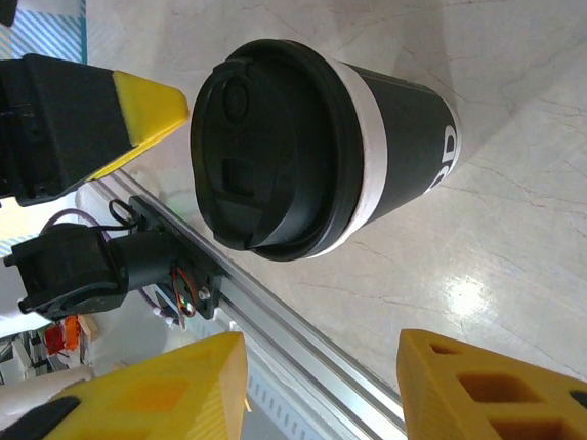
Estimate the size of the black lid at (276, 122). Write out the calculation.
True span ≈ 8.2 cm
Edges: (276, 41), (276, 258)
Apparent span = 258 - 41 = 217 px
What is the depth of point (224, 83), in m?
0.149
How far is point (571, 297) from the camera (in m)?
0.202
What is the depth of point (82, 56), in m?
0.613
